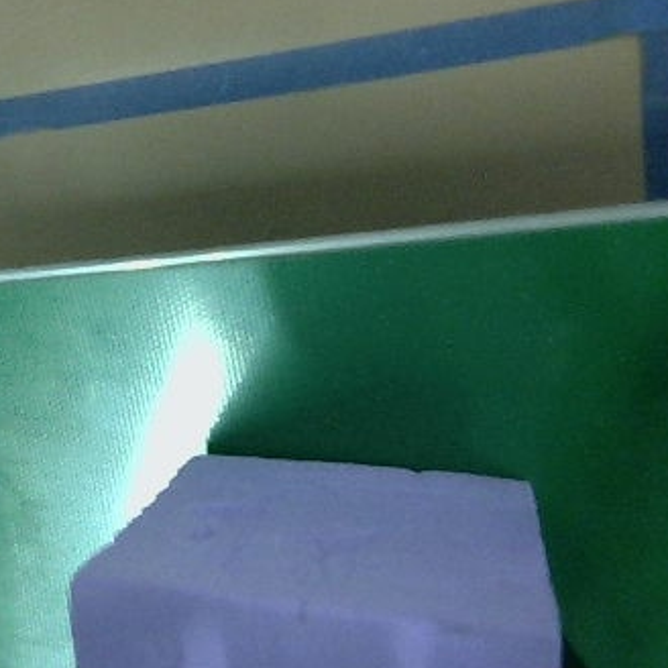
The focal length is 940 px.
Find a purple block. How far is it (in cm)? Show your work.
Location: (312, 638)
Opposite edges: (74, 638), (559, 638)
Size in pixels = 559 - 74 = 485 px
Real size: about 6.2 cm
Depth = focal length * real size / size in pixels = 940 * 6.2 / 485 = 12.0 cm
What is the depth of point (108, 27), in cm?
24.0
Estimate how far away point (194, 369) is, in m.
0.171
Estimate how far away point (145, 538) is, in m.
0.136
